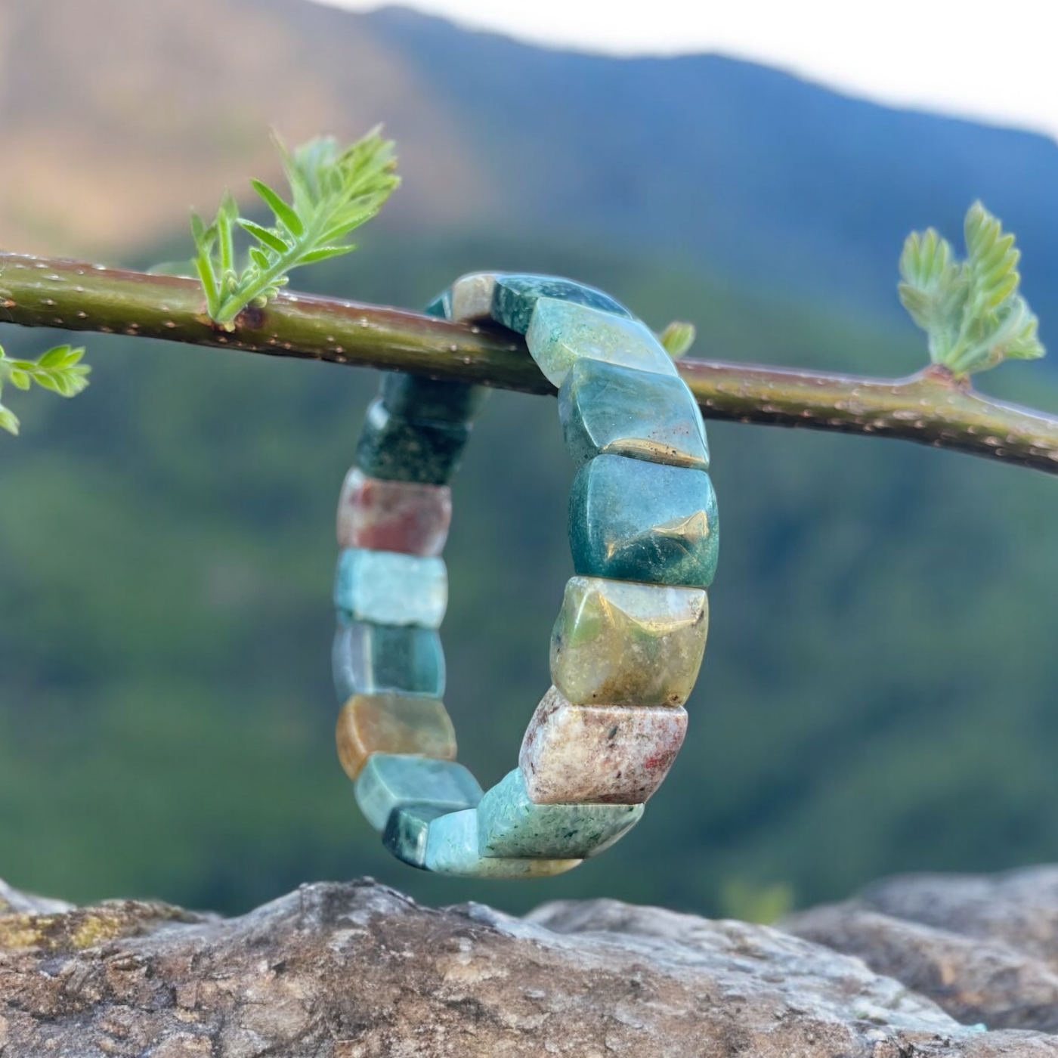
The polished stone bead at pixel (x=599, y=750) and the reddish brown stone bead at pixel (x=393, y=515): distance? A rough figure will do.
~8cm.
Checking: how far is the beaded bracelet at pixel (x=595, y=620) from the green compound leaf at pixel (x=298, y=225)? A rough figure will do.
~6cm.
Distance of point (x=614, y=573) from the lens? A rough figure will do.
~20cm.
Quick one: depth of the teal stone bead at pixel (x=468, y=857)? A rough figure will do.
~21cm.
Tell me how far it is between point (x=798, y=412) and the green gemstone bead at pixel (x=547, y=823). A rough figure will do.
~7cm.
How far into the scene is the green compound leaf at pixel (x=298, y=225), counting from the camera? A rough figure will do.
~20cm.
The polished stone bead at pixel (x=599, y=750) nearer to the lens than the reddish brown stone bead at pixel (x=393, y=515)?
Yes.
